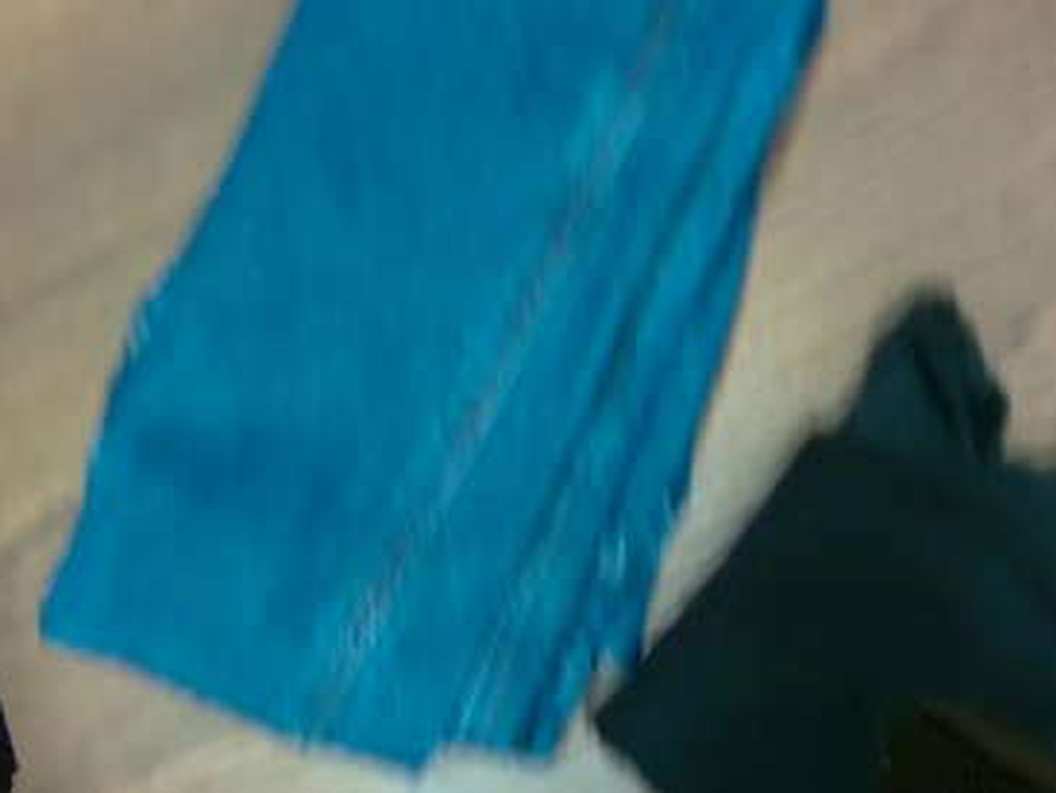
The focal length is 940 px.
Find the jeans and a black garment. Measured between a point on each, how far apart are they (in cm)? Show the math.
Jeans: at (389, 478), depth ≈ 30.9 cm
Black garment: at (982, 583), depth ≈ 30.6 cm
Difference across the image ≈ 19.8 cm
Depth difference = 30.9 - 30.6 = 0.3 cm
Straight-line distance = √(difference across the image² + depth difference²) = √(19.8² + 0.3²) = 19.8 cm
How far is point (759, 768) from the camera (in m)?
0.309
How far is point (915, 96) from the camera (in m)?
0.353
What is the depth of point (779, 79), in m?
0.307
